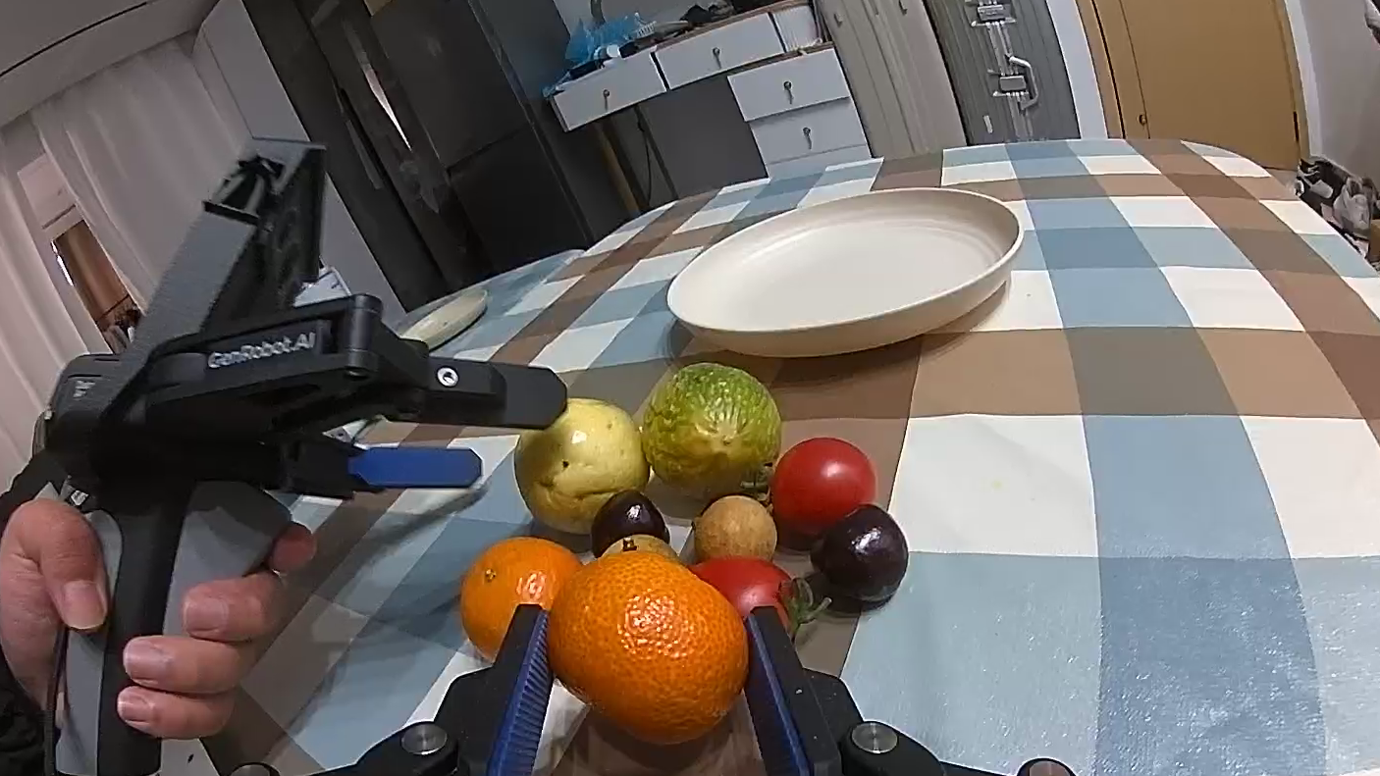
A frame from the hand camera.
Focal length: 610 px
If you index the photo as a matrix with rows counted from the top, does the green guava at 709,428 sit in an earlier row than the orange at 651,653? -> yes
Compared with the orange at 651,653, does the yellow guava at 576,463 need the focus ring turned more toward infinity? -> yes
